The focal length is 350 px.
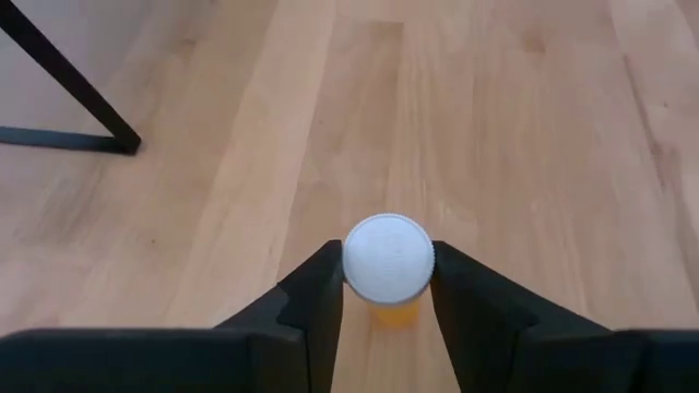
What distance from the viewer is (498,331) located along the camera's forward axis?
6.4cm

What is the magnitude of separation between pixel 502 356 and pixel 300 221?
12.8 cm

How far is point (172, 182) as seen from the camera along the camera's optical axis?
191mm

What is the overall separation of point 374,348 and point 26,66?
29.3 cm

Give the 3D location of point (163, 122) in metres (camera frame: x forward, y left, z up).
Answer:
(0.212, 0.114, 0.047)

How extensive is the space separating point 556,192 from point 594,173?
2.6cm

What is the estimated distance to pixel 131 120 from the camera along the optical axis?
0.700 ft

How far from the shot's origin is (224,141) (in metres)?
0.203

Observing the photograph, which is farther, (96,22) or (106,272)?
(96,22)

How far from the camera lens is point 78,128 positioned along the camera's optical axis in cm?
21.2

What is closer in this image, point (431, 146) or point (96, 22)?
point (431, 146)

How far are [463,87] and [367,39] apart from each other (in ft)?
0.242

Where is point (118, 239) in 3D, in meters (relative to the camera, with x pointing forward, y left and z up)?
(0.177, 0.118, -0.020)

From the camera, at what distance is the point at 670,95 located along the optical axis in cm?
20.6

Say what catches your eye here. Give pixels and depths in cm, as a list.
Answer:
- white cap [389,259]: 9.8 cm

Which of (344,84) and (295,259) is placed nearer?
(295,259)

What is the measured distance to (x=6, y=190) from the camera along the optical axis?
0.193 meters

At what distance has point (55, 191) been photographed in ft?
0.628
